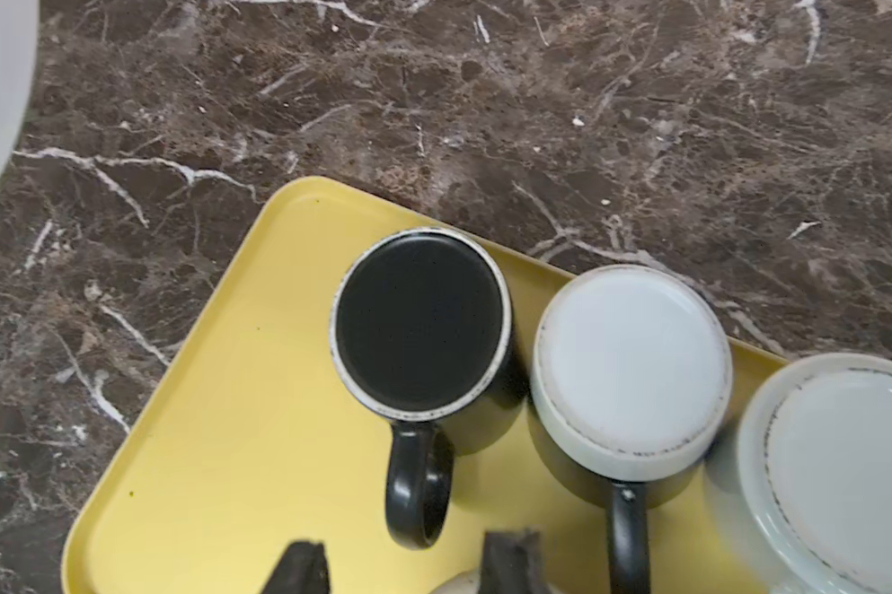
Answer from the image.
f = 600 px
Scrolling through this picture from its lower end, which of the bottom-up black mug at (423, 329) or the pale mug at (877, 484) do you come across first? the pale mug
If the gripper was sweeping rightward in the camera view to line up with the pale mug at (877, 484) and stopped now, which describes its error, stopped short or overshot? stopped short
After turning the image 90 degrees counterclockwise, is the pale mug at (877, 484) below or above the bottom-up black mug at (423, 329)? above
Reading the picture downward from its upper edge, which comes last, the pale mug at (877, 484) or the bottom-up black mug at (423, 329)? the pale mug
